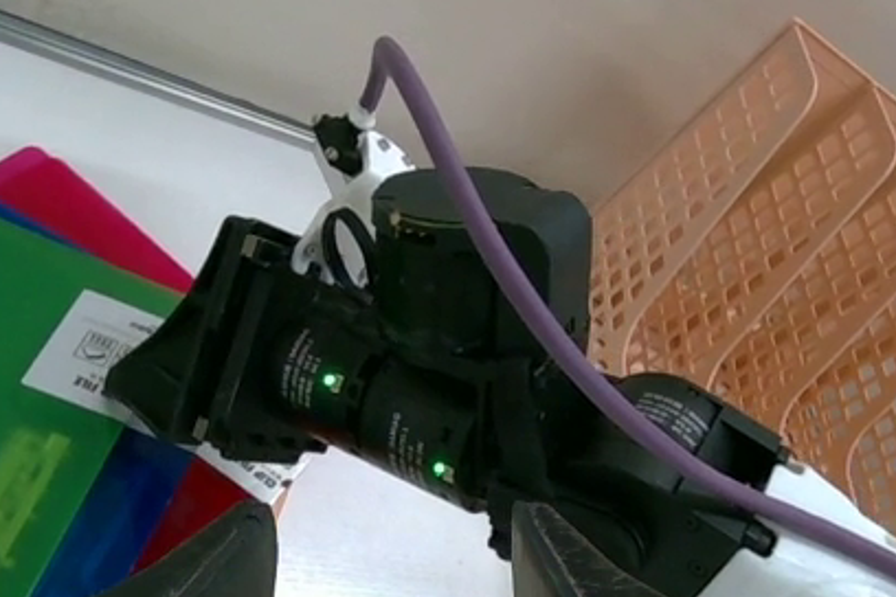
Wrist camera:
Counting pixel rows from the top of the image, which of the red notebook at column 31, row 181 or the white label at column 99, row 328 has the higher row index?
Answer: the white label
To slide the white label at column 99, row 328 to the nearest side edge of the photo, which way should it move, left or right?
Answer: left
